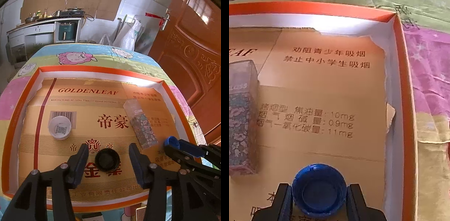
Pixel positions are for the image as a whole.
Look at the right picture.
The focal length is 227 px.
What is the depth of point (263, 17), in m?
0.204
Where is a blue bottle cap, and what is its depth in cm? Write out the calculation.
Position in the image: (319, 195)
Opposite edges: (319, 163), (319, 218)
Size in pixels = 218 - 163 = 55 px
Real size: about 3.1 cm
Distance from the camera = focal length * real size / size in pixels = 227 * 3.1 / 55 = 12.8 cm
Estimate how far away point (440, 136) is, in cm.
15.6
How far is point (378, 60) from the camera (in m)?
0.185
